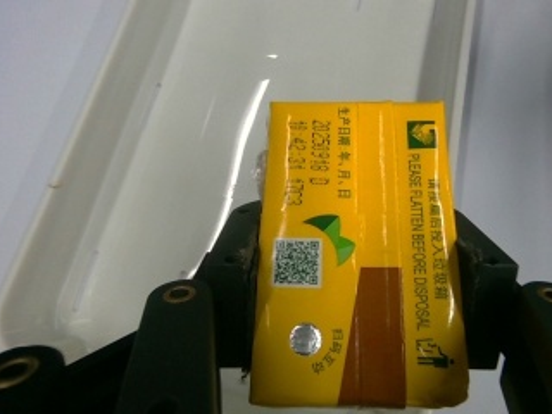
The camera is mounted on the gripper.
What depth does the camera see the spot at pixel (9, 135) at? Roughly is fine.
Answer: around 26 cm
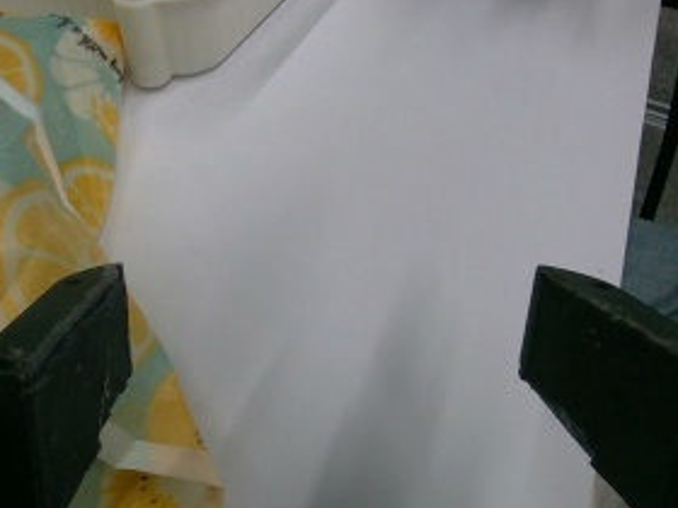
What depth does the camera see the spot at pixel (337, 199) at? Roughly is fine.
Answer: around 18 cm
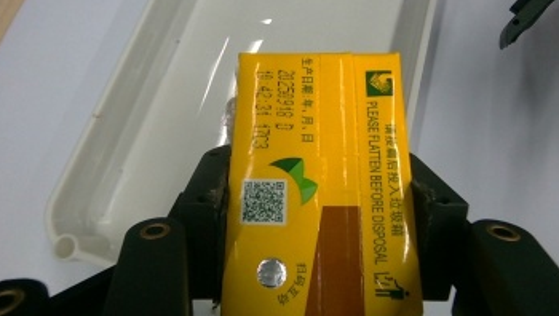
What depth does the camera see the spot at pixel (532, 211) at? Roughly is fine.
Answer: around 24 cm
